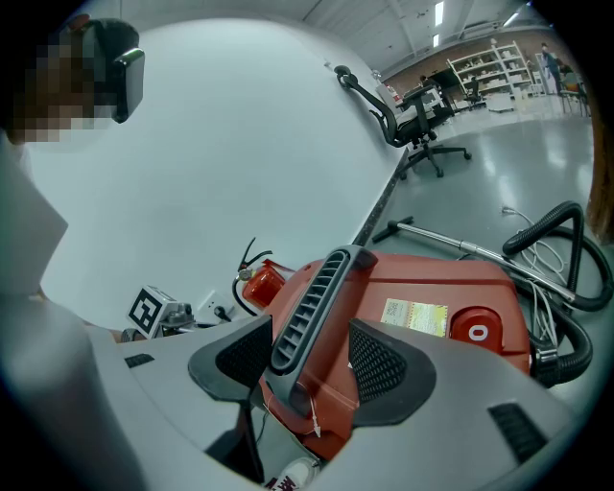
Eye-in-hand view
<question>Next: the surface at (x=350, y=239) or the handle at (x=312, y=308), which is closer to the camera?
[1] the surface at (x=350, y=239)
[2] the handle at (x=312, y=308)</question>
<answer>2</answer>
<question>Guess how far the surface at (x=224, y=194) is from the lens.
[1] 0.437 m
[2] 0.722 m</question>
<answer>1</answer>
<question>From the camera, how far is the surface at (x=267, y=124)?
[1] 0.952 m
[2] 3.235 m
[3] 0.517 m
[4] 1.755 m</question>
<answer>3</answer>
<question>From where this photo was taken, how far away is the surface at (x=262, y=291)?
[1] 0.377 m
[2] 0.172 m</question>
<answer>1</answer>
